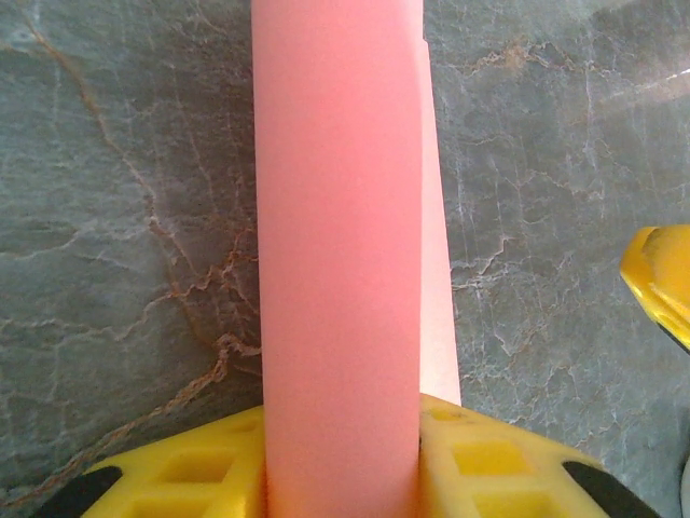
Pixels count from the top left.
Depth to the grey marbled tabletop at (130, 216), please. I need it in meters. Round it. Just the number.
0.08
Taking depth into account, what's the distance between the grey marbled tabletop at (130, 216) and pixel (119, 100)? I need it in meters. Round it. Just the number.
0.02
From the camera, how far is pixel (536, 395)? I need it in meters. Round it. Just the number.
0.16
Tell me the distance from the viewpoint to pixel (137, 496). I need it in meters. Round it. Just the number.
0.06
